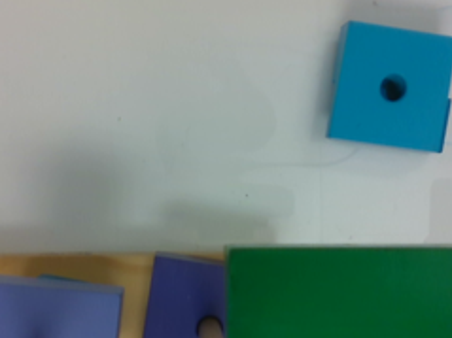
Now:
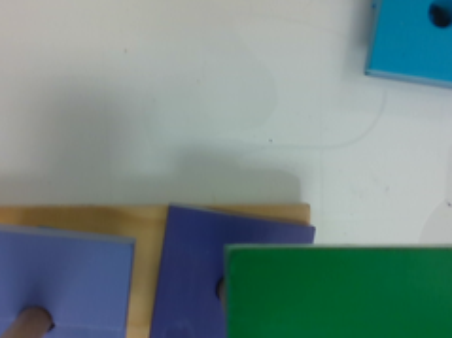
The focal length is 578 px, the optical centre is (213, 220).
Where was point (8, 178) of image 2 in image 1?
[16, 229]
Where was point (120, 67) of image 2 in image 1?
[114, 132]
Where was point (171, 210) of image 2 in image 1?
[156, 259]
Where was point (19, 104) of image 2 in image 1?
[26, 165]
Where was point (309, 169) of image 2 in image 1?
[281, 220]
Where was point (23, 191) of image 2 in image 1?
[29, 241]
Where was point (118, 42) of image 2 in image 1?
[112, 111]
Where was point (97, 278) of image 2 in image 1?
[90, 324]
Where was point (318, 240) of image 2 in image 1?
hidden
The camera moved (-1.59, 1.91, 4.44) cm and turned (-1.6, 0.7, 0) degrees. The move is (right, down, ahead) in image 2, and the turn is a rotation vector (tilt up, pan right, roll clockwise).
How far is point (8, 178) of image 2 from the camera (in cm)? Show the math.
Same point in image 1: (16, 229)
Lens distortion: small
With the camera's turn undone = (16, 229) rotated by (1.6, -0.7, 0) degrees = (8, 213)
Disparity in y = 213 - 178 = 35 px
Pixels from centre = 213 - 220 = -7 px
Depth = (focal length × move down - pixels from centre × move ahead) / disparity = (578 × 1.91 - (-7) × 4.44) / 35 = (1103.98 - (-31.08)) / 35 = 1135.06 / 35 = 32.4 cm
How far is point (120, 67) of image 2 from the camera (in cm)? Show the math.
Same point in image 1: (114, 132)
Lens distortion: small
With the camera's turn undone = (114, 132) rotated by (1.6, -0.7, 0) degrees = (106, 115)
Disparity in y = 115 - 67 = 48 px
Pixels from centre = 115 - 220 = -105 px
Depth = (focal length × move down - pixels from centre × move ahead) / disparity = (578 × 1.91 - (-105) × 4.44) / 48 = (1103.98 - (-466.2)) / 48 = 1570.18 / 48 = 32.7 cm
